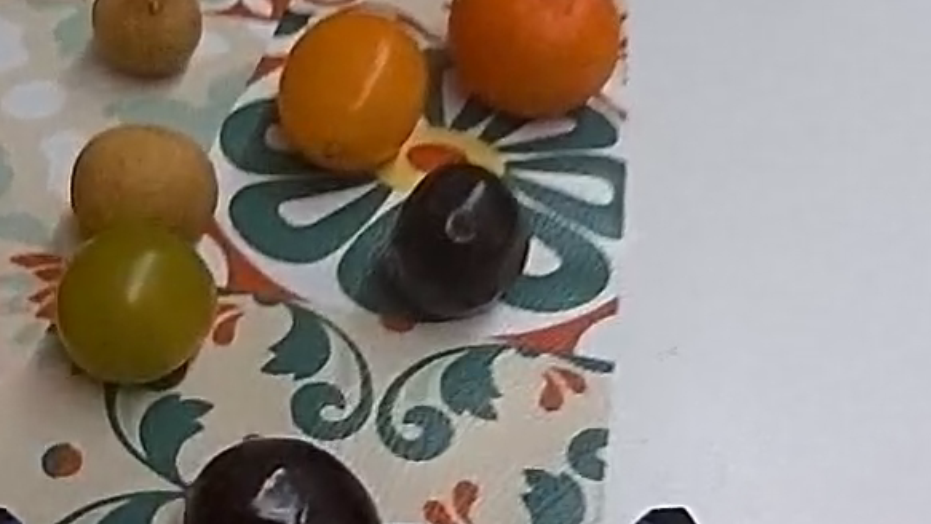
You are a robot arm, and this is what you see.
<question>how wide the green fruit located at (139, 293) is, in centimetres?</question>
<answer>2.7 cm</answer>
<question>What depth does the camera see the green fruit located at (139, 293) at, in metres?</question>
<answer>0.167 m</answer>
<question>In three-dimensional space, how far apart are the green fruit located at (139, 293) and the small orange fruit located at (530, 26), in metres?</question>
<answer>0.107 m</answer>
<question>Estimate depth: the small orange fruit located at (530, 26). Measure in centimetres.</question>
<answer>21.3 cm</answer>
